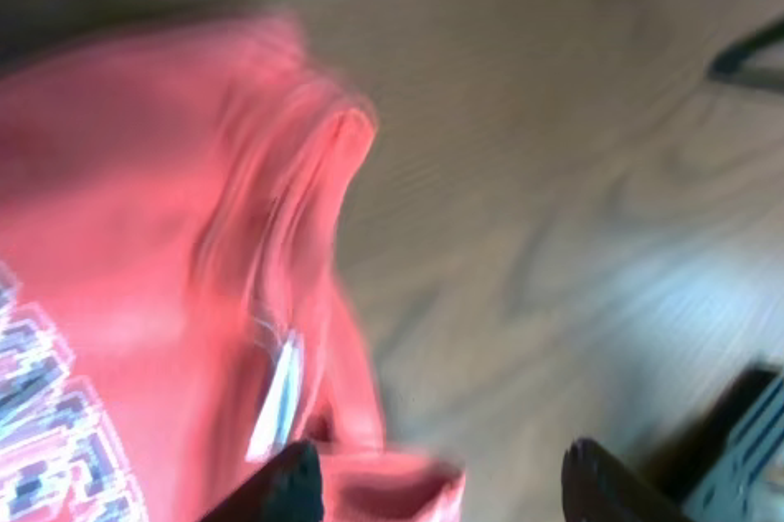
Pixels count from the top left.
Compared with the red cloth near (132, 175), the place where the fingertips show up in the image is lower.
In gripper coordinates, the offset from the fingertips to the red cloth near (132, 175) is 109 mm to the left, 21 mm up and 114 mm forward.
